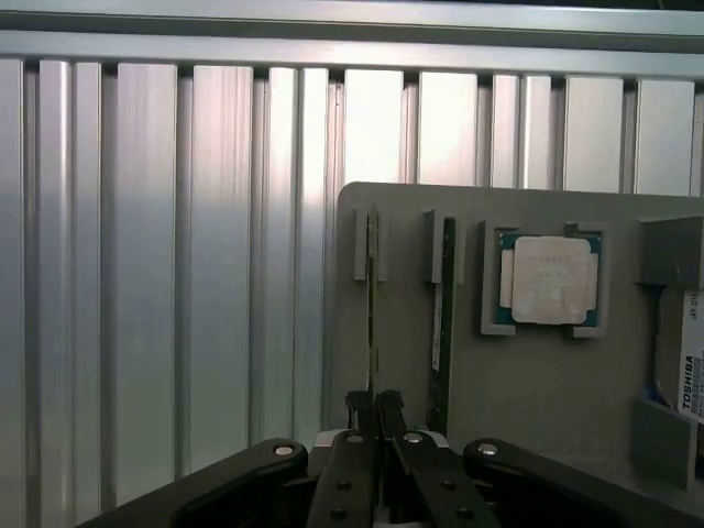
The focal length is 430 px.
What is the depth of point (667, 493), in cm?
23.4
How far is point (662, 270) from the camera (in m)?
0.215
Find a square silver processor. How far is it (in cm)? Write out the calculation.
Pixel: (548, 272)
Edges: (500, 277), (596, 282)
Apparent size = sqrt((596 - 500)^2 + (282 - 277)^2) = 96 px
Physical size ≈ 4.9 cm
Distance from the camera = focal length * physical size / apparent size = 430 * 4.9 / 96 = 21.9 cm
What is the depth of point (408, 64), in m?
0.232
